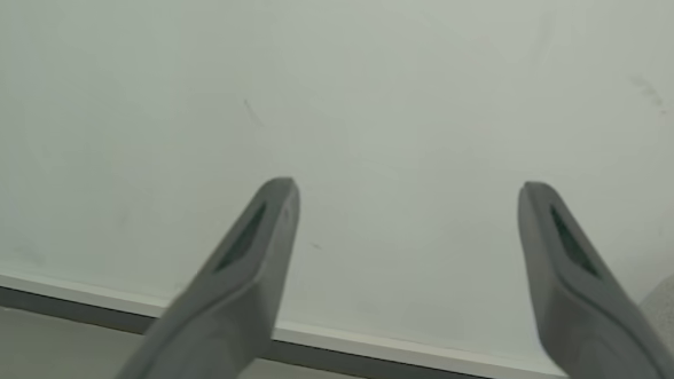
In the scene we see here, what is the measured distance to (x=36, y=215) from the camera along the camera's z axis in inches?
33.76

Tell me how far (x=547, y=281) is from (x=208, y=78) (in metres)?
0.626

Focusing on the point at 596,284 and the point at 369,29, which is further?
the point at 369,29

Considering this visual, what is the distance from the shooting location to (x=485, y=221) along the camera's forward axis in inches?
24.73

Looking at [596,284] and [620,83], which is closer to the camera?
[596,284]

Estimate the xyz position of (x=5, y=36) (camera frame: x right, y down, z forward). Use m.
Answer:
(-0.416, -0.194, 0.735)

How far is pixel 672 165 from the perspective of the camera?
0.529 m

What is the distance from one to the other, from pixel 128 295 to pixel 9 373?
181 mm

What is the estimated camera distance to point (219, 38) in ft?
2.090

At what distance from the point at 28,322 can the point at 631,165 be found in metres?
0.896

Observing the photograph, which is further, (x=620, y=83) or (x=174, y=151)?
(x=174, y=151)

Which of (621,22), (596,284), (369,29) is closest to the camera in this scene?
(596,284)

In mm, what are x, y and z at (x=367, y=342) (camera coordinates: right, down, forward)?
(37, 205, 755)

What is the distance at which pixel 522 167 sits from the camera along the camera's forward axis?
1.914 ft

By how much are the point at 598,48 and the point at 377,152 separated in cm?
26.2

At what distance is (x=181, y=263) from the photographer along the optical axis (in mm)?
809

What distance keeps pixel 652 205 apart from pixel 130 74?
2.030ft

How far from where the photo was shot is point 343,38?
1.931 ft

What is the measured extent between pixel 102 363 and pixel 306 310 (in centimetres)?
30.7

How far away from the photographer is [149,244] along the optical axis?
0.811 metres

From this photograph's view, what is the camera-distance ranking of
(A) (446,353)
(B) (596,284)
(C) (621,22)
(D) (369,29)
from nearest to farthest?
(B) (596,284), (C) (621,22), (D) (369,29), (A) (446,353)

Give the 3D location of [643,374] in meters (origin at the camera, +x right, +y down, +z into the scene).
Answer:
(0.038, 0.024, 0.066)

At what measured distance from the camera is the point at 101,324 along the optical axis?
2.977 ft
